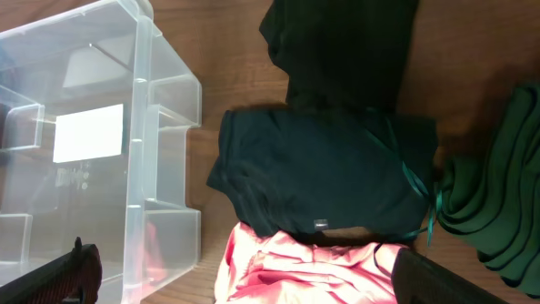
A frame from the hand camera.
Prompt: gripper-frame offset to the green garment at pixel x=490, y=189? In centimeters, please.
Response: Go 17.8 cm right, 3.6 cm down and 11.6 cm forward.

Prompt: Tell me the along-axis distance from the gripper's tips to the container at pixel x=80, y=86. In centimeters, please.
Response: 33.6 cm more.

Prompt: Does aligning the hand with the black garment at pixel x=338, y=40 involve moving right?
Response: yes

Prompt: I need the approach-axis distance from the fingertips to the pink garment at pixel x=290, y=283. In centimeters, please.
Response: About 12.2 cm, forward only.

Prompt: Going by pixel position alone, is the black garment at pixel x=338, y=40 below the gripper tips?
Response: No.

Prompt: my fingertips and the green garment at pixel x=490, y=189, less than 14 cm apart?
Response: no

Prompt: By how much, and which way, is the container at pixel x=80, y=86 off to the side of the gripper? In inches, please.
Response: It's 9.1 in left.

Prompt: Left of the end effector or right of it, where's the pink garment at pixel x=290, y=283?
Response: Should be right.

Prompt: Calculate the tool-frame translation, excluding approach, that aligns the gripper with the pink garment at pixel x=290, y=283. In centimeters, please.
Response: To line the gripper up with the pink garment at pixel x=290, y=283 in its own frame, it should move 3.8 cm right and 13.5 cm down.

